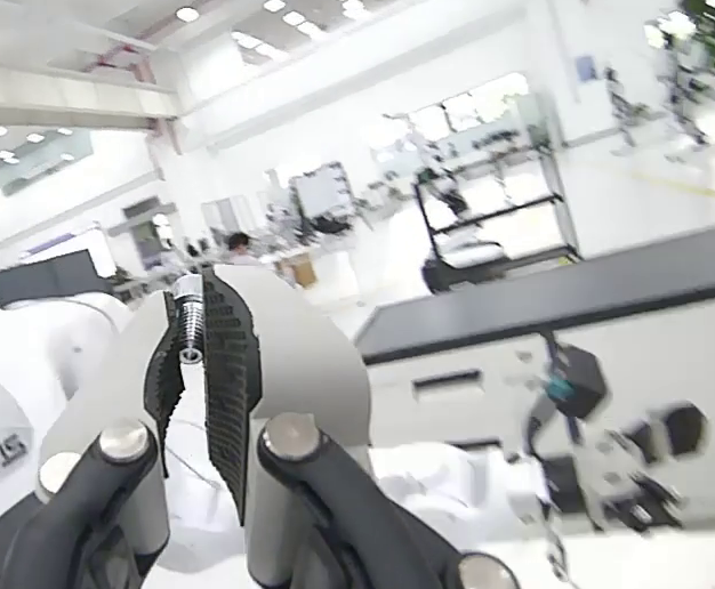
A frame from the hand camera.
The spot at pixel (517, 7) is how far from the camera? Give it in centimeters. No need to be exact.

602 cm

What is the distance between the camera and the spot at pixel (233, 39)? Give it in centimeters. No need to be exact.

661 cm

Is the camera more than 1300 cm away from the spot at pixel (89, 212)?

No

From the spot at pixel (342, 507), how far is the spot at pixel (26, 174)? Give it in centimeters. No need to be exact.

718 cm

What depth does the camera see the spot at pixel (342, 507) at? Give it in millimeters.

76 mm

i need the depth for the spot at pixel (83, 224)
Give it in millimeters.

5966 mm

